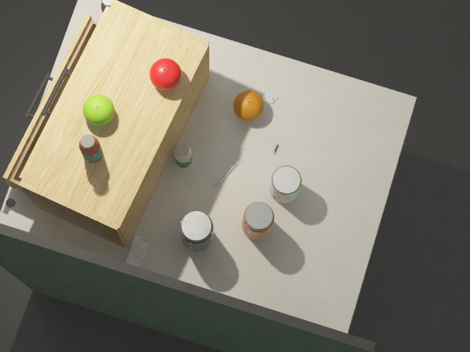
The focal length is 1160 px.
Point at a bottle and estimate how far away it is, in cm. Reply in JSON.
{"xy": [90, 148], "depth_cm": 254.6}
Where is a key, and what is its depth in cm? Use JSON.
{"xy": [269, 95], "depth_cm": 296.7}
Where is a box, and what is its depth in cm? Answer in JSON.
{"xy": [137, 251], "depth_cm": 280.8}
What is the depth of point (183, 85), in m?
2.689
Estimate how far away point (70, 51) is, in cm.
285.1
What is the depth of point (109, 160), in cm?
264.7
